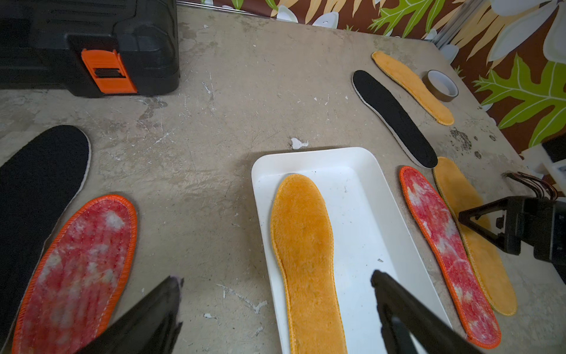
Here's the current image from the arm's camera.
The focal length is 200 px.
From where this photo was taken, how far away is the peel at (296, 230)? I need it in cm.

I can't spot any peel.

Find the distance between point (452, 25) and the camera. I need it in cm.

62cm

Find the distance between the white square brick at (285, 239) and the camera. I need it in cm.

There isn't a white square brick in this view.

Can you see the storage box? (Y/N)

Y

